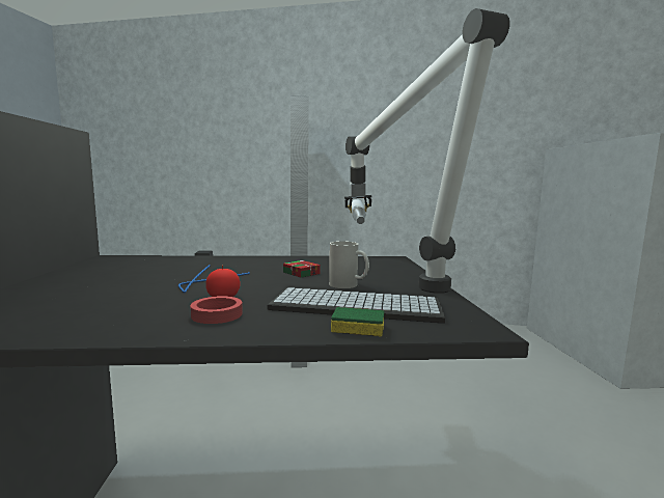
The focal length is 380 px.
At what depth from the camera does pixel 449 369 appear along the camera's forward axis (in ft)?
7.538

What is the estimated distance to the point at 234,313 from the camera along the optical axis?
73.2 cm

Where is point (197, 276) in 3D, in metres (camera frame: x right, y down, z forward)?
(-0.373, 0.076, 1.051)

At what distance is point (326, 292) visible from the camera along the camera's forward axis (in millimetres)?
872

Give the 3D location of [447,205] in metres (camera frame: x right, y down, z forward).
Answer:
(0.272, -0.101, 0.891)

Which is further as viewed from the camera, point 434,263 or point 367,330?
point 434,263

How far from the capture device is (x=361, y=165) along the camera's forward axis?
1.329 meters

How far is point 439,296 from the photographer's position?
0.915 m

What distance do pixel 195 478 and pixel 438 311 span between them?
1.231 meters

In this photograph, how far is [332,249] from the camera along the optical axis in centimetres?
96.6

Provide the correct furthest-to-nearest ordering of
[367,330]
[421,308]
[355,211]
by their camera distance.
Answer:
1. [355,211]
2. [421,308]
3. [367,330]

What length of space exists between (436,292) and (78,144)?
1.200 metres

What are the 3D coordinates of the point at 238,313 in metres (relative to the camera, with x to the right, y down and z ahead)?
(-0.184, 0.127, 0.741)

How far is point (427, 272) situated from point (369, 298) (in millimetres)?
212

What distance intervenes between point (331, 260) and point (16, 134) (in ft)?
2.823

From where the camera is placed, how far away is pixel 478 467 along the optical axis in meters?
1.502

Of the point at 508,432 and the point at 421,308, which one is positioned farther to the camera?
the point at 508,432

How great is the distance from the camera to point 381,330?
25.98 inches

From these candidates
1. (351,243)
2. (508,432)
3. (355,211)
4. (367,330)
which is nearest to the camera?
(367,330)

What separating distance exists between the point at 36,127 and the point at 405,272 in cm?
111.3

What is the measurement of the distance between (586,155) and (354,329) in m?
2.411

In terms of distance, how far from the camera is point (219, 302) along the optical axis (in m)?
0.793
